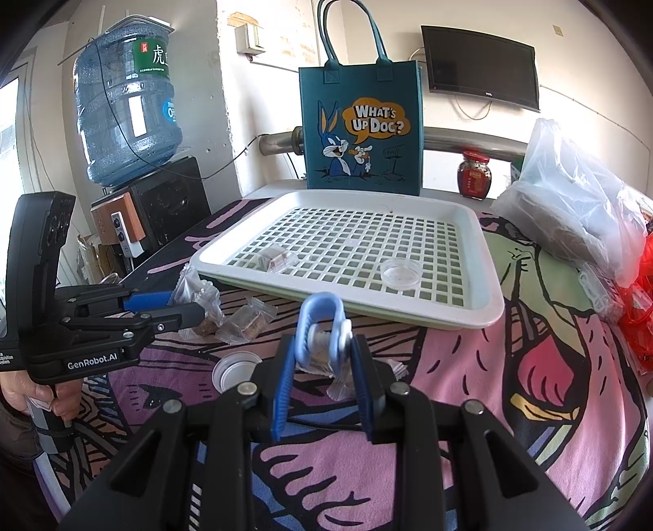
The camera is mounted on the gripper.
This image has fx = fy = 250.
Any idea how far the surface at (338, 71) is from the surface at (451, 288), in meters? Looks like 0.481 meters.
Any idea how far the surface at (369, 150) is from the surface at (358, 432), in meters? Looks like 0.500 meters.
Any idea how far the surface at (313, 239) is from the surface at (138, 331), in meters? Looks like 0.235 meters.
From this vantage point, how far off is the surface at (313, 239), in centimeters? The camera is 31.7 centimeters from the surface at (313, 239).
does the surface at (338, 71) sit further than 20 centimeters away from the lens yes
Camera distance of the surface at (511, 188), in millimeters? Approximately 330 millimeters.
